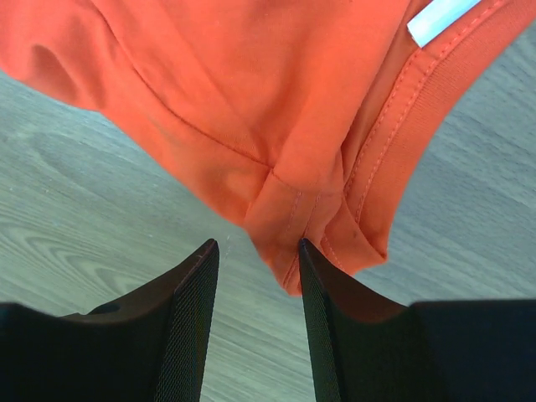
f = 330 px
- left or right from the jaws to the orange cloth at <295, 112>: Right
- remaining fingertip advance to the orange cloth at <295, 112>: 4 cm
